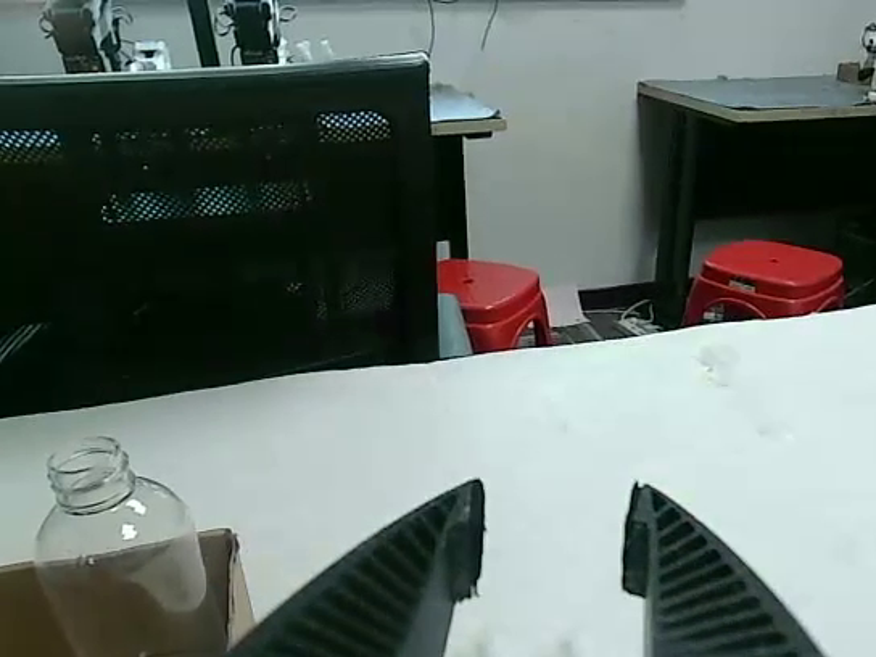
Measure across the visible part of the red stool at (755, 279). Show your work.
Real size ~ 33.7 cm
Edges: (693, 285), (840, 272)
Size in pixels = sqrt((840 - 693)**2 + (285 - 272)**2) = 148 px
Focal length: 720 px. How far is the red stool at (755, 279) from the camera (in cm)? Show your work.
Distance from the camera = focal length * real size / size in pixels = 720 * 33.7 / 148 = 163.9 cm
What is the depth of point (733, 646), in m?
0.09
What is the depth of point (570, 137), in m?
2.26
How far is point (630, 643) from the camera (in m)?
0.29
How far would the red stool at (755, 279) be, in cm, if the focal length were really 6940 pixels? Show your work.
Distance from the camera = focal length * real size / size in pixels = 6940 * 33.7 / 148 = 1580.3 cm
